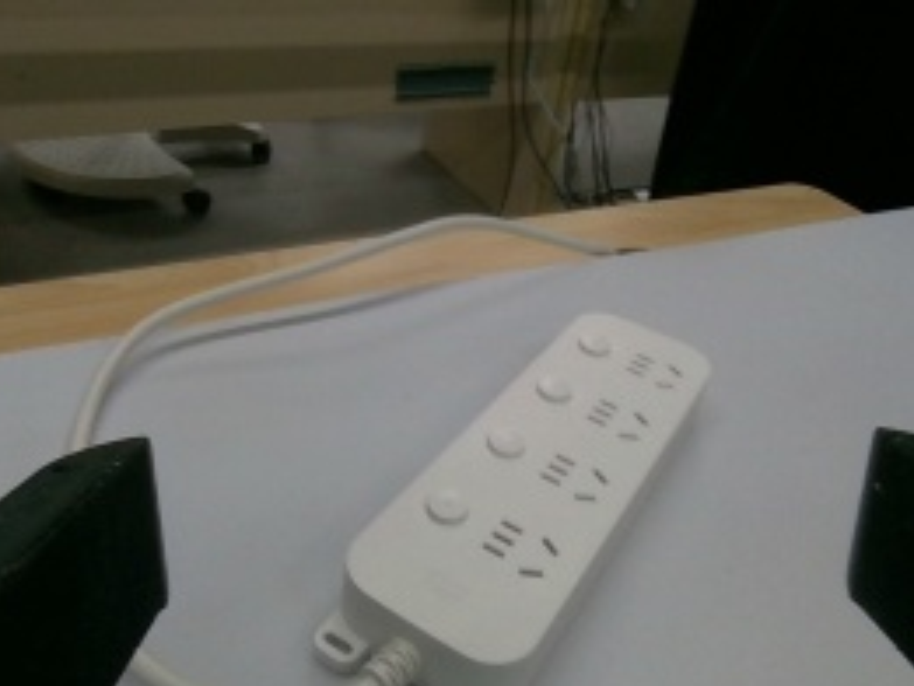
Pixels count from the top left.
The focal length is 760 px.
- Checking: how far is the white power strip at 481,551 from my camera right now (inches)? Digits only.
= 9.8
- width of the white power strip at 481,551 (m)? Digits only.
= 0.068
